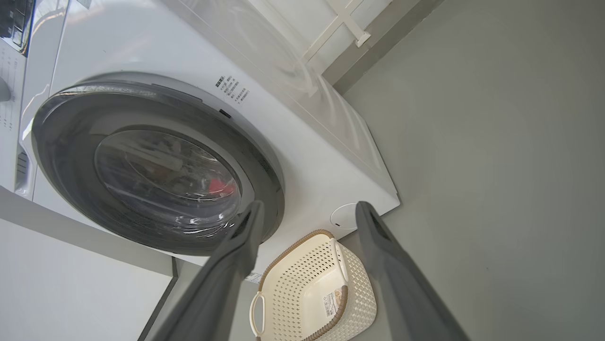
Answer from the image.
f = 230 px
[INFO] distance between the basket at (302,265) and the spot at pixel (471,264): 38.6 centimetres
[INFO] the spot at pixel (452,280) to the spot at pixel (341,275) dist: 19.4 centimetres
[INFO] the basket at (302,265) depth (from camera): 63.5 centimetres
